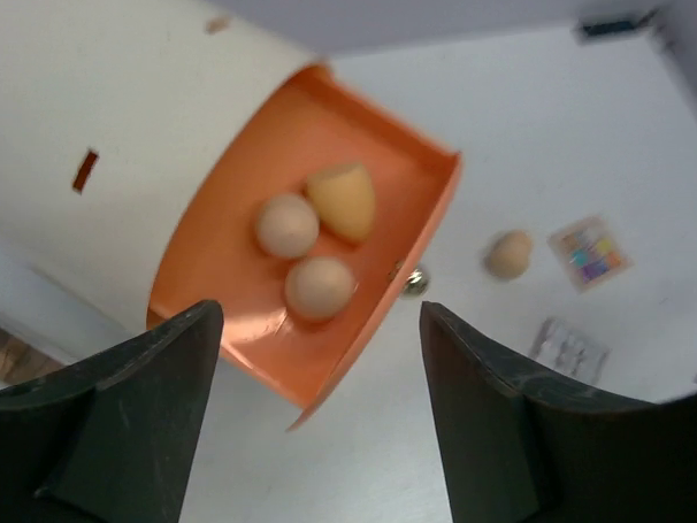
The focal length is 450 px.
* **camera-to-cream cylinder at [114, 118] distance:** 226 millimeters
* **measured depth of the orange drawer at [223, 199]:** 290 millimeters
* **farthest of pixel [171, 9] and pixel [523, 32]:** pixel [523, 32]
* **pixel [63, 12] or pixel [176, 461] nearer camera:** pixel [176, 461]
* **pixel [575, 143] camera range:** 587 millimeters
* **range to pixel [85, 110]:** 226 millimeters
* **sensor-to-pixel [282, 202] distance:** 262 millimeters
